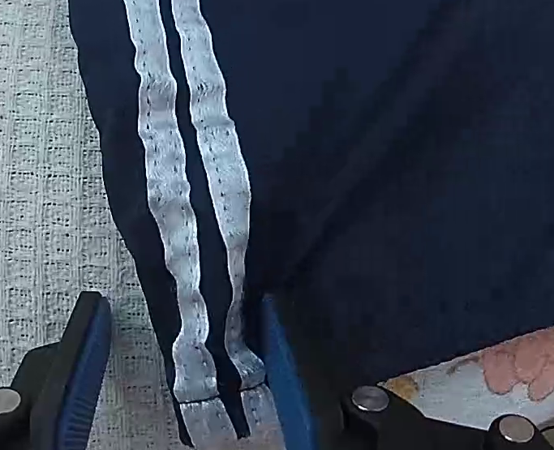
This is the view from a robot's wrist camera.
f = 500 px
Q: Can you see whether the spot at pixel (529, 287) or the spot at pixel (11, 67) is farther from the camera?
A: the spot at pixel (529, 287)
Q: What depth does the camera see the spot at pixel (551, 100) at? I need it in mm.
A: 170 millimetres
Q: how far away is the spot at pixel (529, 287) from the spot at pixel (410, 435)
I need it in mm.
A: 99 millimetres
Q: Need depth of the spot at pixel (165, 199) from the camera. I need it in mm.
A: 125 millimetres
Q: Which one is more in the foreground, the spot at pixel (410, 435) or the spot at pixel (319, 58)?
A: the spot at pixel (410, 435)
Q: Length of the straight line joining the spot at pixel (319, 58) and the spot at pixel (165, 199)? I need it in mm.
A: 64 millimetres
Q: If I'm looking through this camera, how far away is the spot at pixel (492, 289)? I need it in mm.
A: 150 millimetres
